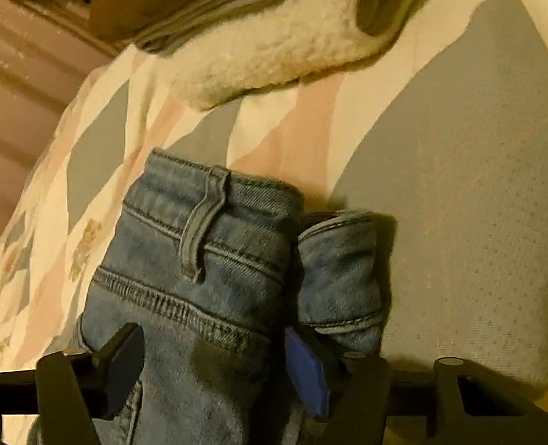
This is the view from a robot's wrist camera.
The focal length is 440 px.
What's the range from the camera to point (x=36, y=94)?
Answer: 1.710 metres
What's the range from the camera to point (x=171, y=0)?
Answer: 0.261 metres
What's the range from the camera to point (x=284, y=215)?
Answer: 0.152 metres
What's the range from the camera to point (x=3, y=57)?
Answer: 1.600 metres
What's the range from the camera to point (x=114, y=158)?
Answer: 0.542 metres
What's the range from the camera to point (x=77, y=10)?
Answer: 1.727 metres
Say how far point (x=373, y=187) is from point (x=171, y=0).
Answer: 0.191 metres
